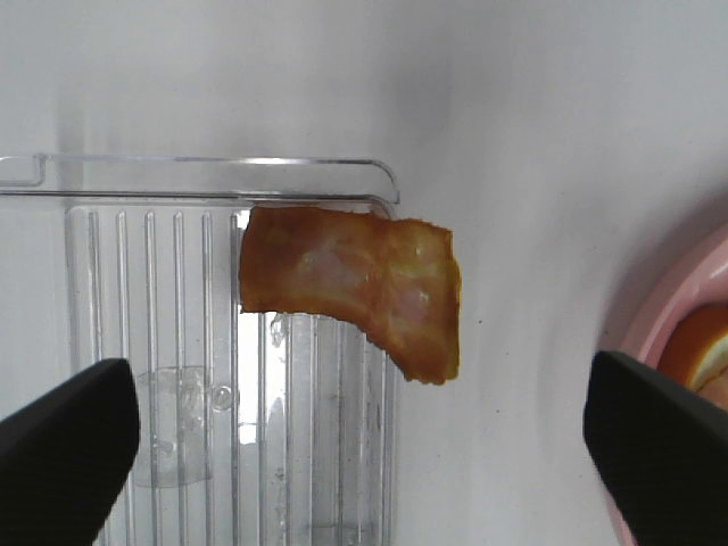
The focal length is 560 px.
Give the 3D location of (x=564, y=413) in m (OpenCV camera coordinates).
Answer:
(0.087, 0.071, 0.243)

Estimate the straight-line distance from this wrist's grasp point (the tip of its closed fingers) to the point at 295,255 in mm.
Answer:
108

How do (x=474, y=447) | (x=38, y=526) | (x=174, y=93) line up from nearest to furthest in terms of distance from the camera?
(x=38, y=526)
(x=174, y=93)
(x=474, y=447)

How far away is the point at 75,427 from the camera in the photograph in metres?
0.096

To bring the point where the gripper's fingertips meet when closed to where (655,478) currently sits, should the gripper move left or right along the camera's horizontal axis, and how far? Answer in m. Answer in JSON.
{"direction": "right", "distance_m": 0.051}

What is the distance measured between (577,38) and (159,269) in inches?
7.55

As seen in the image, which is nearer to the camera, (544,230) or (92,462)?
(92,462)

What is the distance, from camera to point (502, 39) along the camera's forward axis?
0.225m

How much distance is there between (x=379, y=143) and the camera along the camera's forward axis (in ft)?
0.747

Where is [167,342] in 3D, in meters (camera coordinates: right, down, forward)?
(-0.079, 0.039, 0.231)

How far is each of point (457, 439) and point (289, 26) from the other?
184 millimetres

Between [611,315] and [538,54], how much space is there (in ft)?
0.369

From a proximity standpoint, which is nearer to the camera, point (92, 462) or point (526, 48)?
point (92, 462)

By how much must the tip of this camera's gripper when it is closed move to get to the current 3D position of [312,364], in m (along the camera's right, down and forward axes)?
(-0.021, 0.017, 0.114)

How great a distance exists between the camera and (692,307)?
232 millimetres

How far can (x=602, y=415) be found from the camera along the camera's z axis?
0.376ft

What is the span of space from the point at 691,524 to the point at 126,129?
0.710 feet

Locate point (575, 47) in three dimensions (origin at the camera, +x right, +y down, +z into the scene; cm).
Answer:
(8.5, -8.0, 22.7)

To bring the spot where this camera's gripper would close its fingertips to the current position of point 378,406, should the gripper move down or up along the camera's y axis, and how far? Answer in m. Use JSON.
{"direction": "down", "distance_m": 0.036}

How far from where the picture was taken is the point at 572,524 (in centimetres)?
24.8

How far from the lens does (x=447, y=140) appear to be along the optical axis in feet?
0.750

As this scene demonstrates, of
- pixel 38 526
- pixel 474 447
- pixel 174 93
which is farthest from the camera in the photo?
pixel 474 447

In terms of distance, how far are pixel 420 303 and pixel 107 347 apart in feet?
0.468

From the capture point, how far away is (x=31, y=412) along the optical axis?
9.3 centimetres

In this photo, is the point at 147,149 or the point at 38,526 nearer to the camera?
the point at 38,526

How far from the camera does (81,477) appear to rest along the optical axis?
9.8 centimetres
